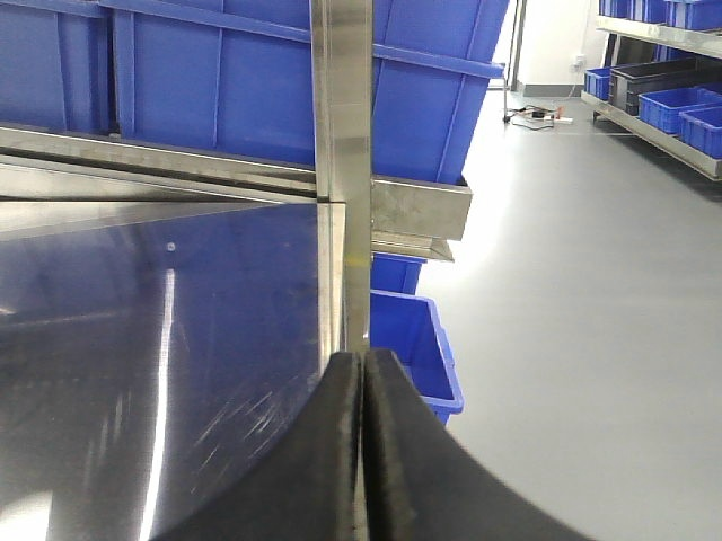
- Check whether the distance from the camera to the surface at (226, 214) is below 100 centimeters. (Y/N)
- Y
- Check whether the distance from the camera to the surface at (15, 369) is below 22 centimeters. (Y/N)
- N
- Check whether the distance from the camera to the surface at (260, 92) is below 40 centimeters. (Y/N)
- N
